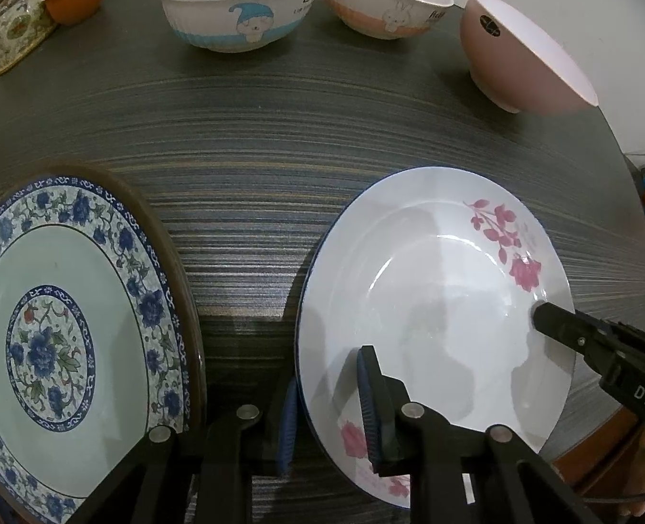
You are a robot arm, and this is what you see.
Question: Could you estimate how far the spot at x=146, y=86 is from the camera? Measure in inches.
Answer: Looks like 5.3 in.

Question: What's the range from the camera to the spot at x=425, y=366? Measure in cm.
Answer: The depth is 10.3 cm.

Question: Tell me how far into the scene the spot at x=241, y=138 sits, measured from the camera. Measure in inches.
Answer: Close to 5.1 in.

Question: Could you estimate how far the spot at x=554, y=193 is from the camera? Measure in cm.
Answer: It's about 16.6 cm away.

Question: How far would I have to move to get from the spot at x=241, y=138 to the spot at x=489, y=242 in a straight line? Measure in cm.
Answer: approx 12.7 cm

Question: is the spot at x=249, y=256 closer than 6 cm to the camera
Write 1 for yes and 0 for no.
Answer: 0

